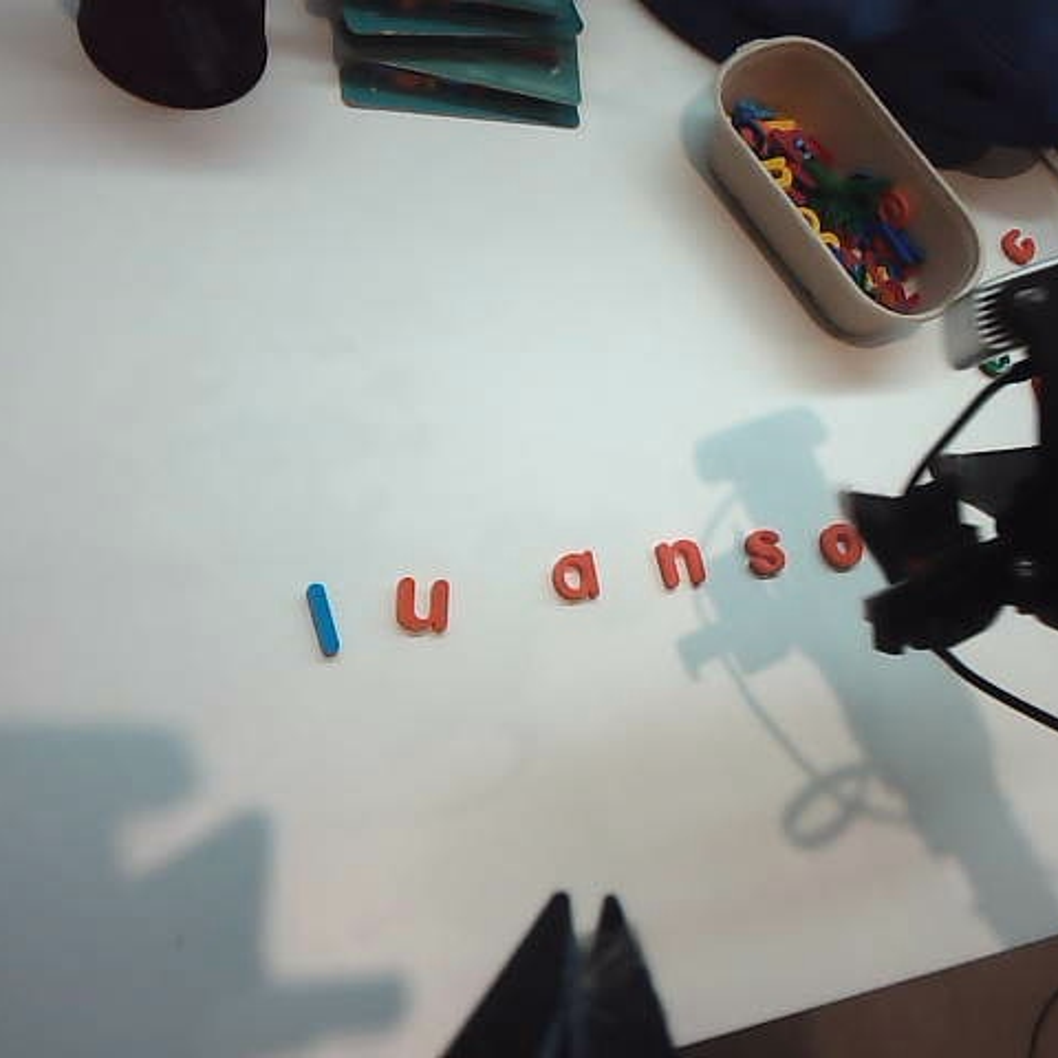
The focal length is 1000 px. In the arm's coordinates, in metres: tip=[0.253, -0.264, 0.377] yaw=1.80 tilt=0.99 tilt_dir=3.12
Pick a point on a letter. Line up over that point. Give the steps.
Letter: at (437, 616)
Spot straight below the gripper: (328, 983)
Error right in the image ≈ 0.020 m
Error up in the image ≈ 0.149 m
Image right, in the arm's axes = (cos(yaw), sin(yaw)) = (cos(1.80), sin(1.80)) = (-0.227, 0.974)
Image up, in the arm's axes = (-sin(yaw), cos(yaw)) = (-0.974, -0.227)
Move = error right × image right + error up × image up = 0.020 × (-0.227, 0.974) + 0.149 × (-0.974, -0.227) = (-0.150, -0.014) m
New position = tip + move = (0.253, -0.264) + (-0.150, -0.014) = (0.103, -0.278) m
Length of the move = √((-0.150)² + (-0.014)²) = 0.151 m
Lined up before moving (within 0.02 m)? 0.151 ≥ 0.02, so no
